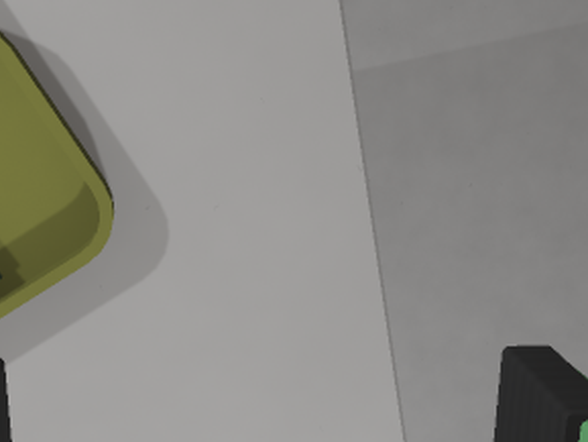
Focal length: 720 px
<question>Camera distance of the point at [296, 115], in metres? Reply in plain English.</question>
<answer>From the lens, the point at [296, 115] is about 0.294 metres away.</answer>
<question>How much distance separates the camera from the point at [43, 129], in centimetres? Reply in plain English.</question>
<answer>The point at [43, 129] has a depth from the camera of 27.1 centimetres.</answer>
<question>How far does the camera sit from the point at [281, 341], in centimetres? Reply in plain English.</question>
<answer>Measured from the camera, the point at [281, 341] is 31.9 centimetres away.</answer>
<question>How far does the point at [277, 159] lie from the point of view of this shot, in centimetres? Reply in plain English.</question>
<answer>The point at [277, 159] lies at roughly 29.7 centimetres from the camera.</answer>
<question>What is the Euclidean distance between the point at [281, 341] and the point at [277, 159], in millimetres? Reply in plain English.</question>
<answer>The segment joining the point at [281, 341] and the point at [277, 159] has a length of 80 millimetres.</answer>
